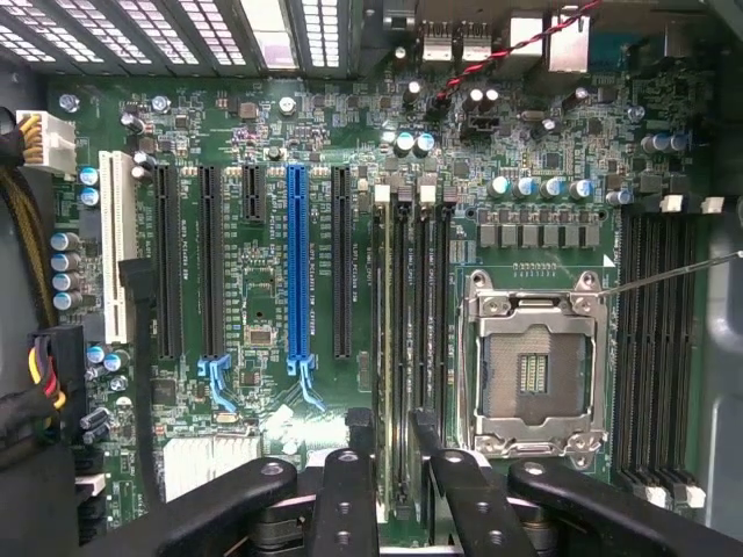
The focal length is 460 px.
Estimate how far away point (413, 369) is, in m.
0.226
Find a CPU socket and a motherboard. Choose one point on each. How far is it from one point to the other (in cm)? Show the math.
CPU socket: at (534, 371), depth ≈ 23.0 cm
Motherboard: at (257, 139), depth ≈ 21.7 cm
Difference across the image ≈ 17.7 cm
Depth difference = 23.0 - 21.7 = 1.3 cm
Total distance = √(difference across the image² + depth difference²) = √(17.7² + 1.3²) = 17.7 cm
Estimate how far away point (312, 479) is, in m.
0.099
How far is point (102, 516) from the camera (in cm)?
22.4
